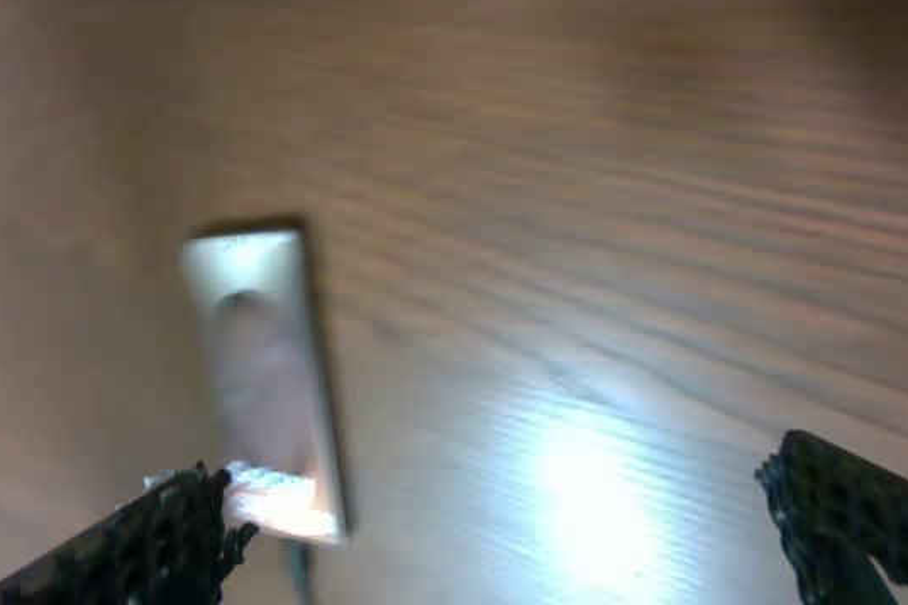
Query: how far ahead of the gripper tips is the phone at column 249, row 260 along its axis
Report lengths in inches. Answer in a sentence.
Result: The approach-axis offset between the TCP and the phone at column 249, row 260 is 7.0in.
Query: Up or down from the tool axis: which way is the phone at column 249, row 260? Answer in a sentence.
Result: In the gripper frame, pointing straight at the phone at column 249, row 260 requires the gripper to move down.
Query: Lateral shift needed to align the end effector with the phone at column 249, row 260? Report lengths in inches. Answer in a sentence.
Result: Compared with the fingertips, the phone at column 249, row 260 sits off to the side by 4.4in left.
